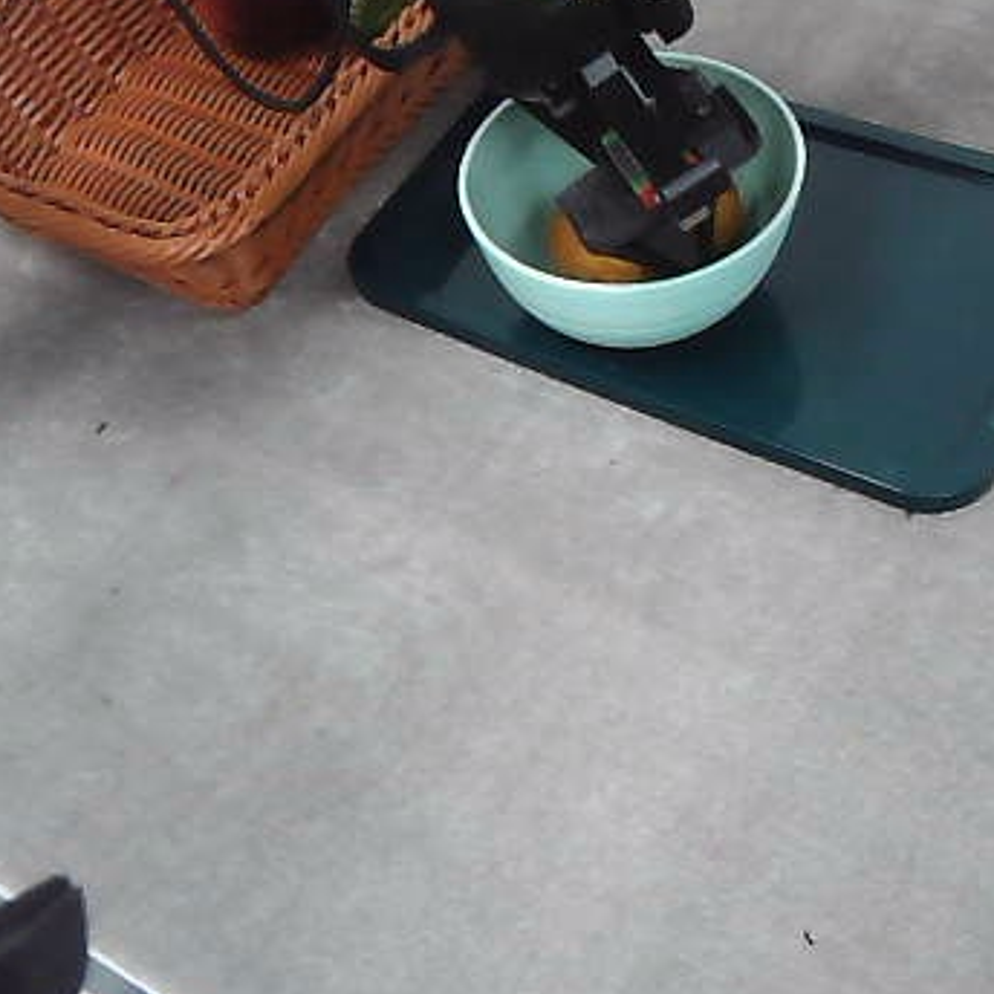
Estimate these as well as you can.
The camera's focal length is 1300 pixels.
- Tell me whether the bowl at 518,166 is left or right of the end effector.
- Left.
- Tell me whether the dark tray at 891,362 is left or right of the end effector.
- Right.
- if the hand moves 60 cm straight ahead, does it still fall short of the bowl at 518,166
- No.
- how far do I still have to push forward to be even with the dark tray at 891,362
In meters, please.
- 0.359 m.
